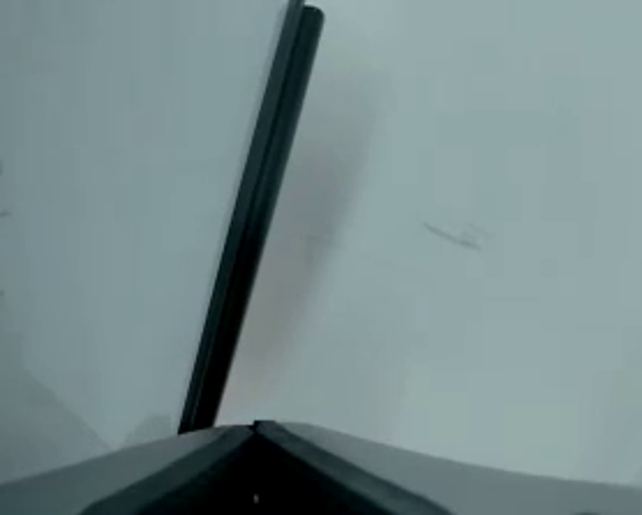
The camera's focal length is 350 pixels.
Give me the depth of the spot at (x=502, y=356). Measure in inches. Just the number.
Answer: 22.7
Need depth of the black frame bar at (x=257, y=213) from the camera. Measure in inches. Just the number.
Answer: 8.2
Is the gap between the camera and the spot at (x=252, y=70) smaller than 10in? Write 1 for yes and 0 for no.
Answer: 1
